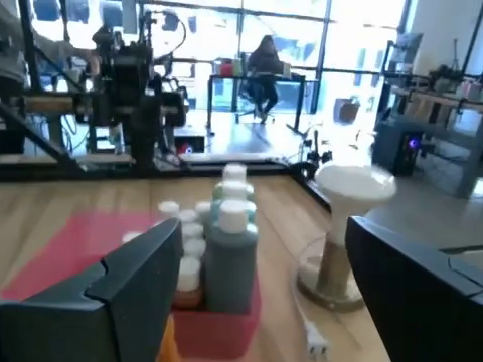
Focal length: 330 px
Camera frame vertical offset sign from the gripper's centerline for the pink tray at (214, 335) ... down
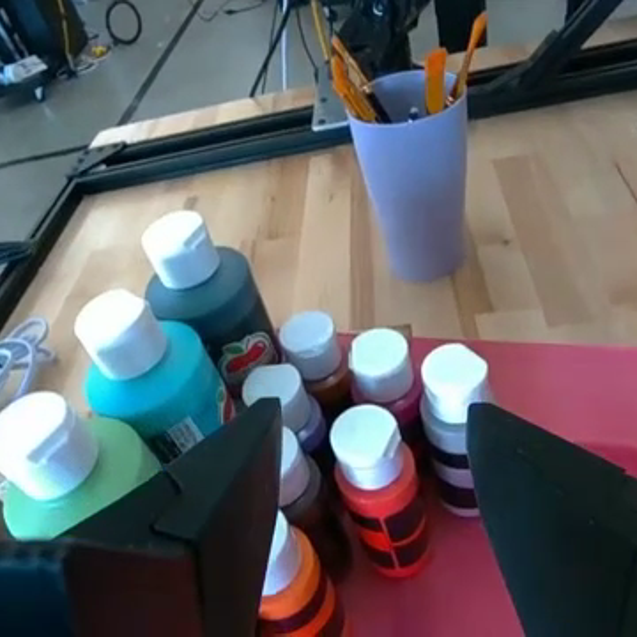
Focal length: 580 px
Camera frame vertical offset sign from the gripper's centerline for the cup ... up
